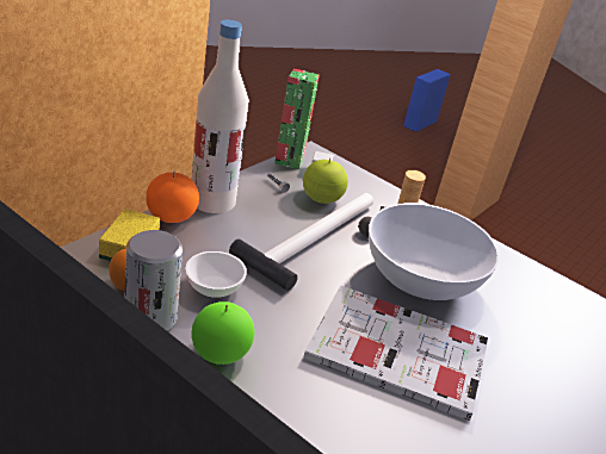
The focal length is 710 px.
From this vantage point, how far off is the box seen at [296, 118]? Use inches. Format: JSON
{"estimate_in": 49.1}

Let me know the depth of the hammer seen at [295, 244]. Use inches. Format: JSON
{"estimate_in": 42.0}

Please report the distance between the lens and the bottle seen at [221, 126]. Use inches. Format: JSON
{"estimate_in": 41.5}

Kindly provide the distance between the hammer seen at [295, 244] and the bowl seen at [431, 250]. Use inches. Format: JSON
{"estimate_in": 8.9}

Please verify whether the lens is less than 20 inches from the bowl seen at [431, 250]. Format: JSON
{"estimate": false}

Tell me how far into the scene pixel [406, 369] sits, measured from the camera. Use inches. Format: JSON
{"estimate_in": 35.4}

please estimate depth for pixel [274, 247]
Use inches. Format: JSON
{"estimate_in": 41.5}

